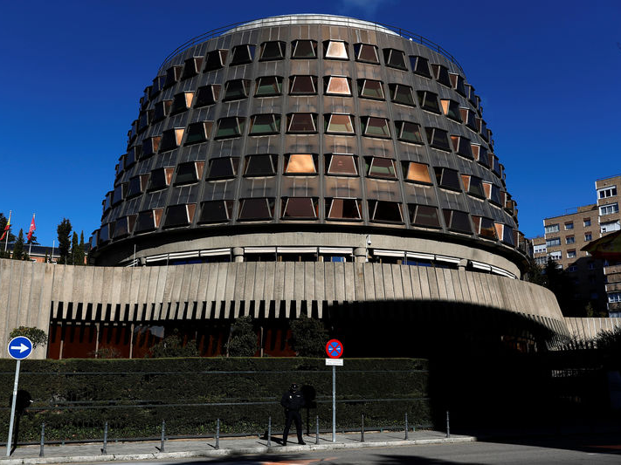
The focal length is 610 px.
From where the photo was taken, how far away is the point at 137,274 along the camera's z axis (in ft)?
133

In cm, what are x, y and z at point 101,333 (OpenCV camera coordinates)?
(-1382, 671, 4008)

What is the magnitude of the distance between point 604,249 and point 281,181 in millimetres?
23018

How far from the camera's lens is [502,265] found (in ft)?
171

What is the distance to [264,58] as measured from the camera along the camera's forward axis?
50862 mm

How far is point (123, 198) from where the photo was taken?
5252cm

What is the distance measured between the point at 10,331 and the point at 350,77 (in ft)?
103

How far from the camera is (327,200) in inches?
1733

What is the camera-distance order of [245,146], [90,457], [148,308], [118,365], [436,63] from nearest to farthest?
[90,457] < [118,365] < [148,308] < [245,146] < [436,63]

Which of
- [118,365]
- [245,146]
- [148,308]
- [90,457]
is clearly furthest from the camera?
[245,146]

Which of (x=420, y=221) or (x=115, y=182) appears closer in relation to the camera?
(x=420, y=221)

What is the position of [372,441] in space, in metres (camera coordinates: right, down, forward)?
(2.26, 7.65, 22.22)

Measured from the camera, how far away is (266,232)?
44.3 meters

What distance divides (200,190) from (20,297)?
15444 millimetres

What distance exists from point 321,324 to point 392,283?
7.36 meters

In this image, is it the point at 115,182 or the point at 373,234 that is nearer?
the point at 373,234

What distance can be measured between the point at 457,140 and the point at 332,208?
48.8 feet

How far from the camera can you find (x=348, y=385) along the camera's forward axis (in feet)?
84.6

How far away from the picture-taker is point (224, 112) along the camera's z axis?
49.2 metres

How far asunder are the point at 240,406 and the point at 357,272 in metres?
16.8

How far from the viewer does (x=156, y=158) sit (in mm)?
51033

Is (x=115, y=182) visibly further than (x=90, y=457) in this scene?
Yes

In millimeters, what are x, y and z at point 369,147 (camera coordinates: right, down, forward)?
(4511, -6603, 46933)
